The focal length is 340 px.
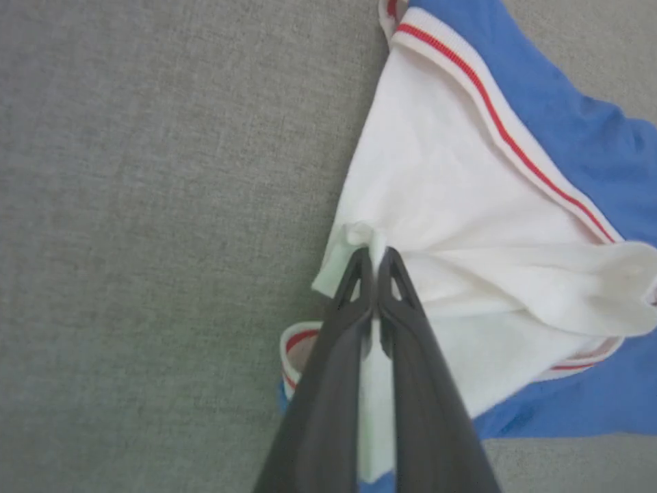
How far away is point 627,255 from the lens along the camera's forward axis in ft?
0.530

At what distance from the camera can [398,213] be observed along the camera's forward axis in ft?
0.441

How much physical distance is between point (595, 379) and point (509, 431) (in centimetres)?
6.2

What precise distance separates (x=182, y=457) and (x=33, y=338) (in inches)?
2.28

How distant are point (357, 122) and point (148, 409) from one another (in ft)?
0.401

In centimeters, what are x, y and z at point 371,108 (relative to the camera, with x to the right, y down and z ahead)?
(1.7, -5.5, 13.1)

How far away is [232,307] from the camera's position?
116 millimetres

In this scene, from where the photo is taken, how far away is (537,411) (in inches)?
6.22

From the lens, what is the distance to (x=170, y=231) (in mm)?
112

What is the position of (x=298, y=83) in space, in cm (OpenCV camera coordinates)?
(-1.1, -6.1, 12.5)

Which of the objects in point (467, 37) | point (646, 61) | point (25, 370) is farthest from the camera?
point (646, 61)

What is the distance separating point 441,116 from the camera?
0.142 meters

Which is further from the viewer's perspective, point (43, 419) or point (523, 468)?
point (523, 468)

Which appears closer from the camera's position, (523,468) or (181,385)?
(181,385)

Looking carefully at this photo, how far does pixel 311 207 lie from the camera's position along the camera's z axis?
0.403 ft

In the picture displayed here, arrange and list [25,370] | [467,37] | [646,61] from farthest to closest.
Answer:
1. [646,61]
2. [467,37]
3. [25,370]

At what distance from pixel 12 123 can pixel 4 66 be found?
1.8 cm

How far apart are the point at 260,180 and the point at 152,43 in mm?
57

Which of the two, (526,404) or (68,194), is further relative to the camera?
(526,404)

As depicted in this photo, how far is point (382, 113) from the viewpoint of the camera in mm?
134

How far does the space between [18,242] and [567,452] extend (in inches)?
9.52

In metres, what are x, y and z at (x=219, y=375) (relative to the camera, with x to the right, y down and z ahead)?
(-0.036, 0.042, 0.116)

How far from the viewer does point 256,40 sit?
12.2cm
